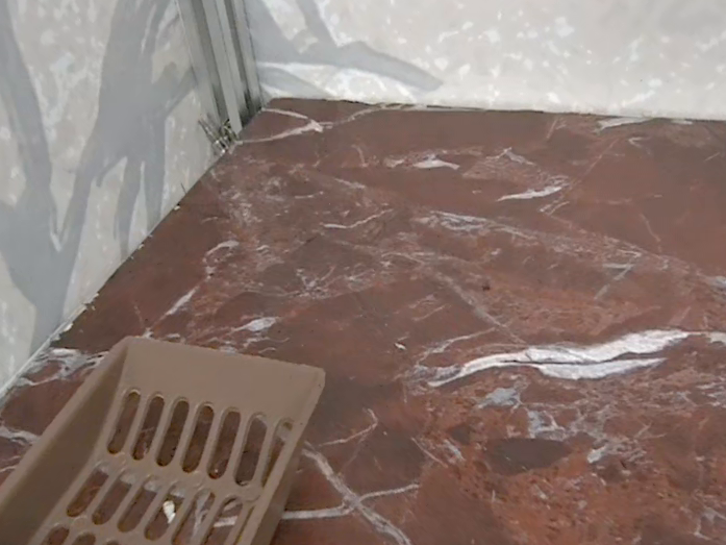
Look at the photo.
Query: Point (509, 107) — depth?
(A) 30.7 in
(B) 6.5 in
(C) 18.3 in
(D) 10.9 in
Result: C
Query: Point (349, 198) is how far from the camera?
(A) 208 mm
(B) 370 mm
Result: B
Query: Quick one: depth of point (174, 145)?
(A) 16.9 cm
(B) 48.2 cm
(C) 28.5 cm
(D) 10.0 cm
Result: B
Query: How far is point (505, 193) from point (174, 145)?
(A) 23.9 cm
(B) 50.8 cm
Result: A
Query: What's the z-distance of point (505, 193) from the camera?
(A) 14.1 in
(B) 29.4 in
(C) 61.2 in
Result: A
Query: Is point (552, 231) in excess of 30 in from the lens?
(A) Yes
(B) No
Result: B
